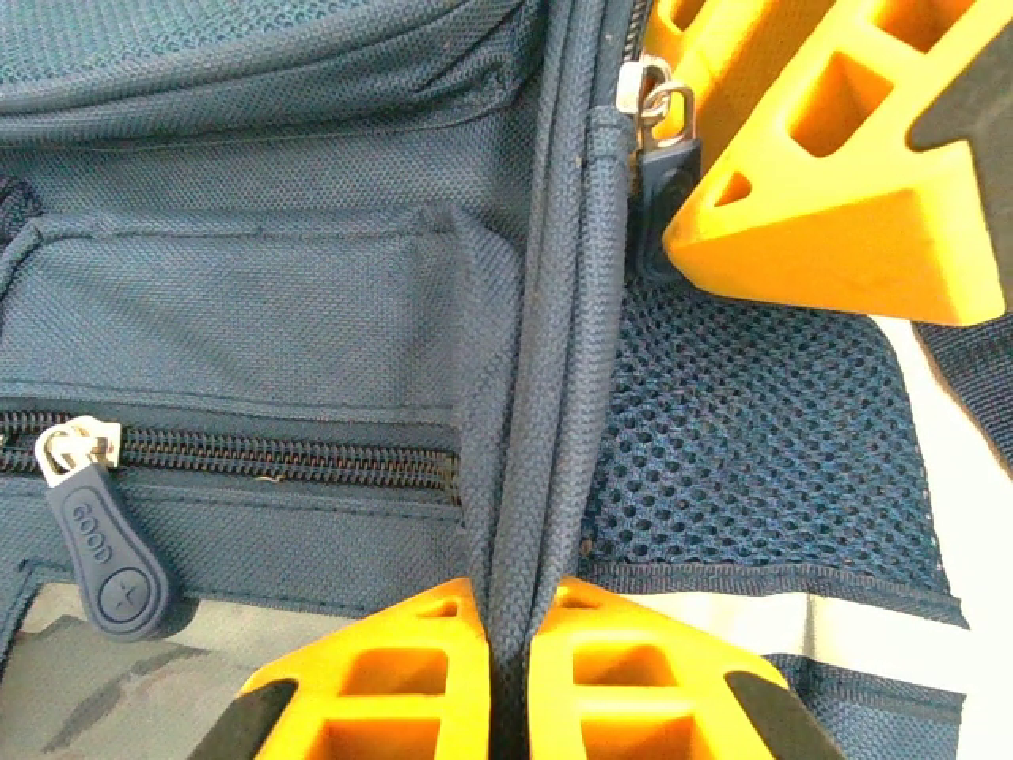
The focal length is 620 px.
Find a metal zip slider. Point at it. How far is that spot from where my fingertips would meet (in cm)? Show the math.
Where the fingertips would meet: at (505, 601), depth ≈ 9.4 cm
Metal zip slider: at (121, 577), depth ≈ 10.0 cm
Ahead = object depth - fingertip depth = 10.0 - 9.4 = 0.6 cm
Right of the fingertips ≈ -6.3 cm
Down from the fingertips ≈ -0.1 cm
Total distance = sqrt(ahead^2 + right^2 + down^2) = sqrt(0.6^2 + (-6.3)^2 + (-0.1)^2) = 6.3 cm
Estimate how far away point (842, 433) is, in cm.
10.9
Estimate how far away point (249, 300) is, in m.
0.106
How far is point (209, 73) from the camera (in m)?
0.096
